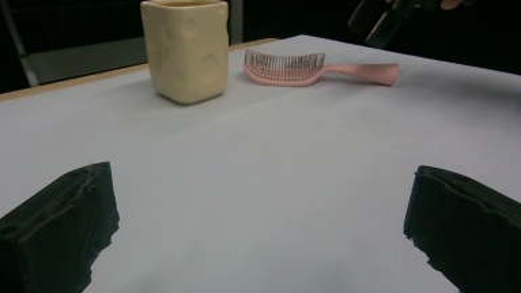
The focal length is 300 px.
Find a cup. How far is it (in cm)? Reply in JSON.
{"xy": [187, 47], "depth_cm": 32.2}
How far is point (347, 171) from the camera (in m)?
0.257
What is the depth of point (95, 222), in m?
0.079
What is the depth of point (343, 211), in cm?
21.5
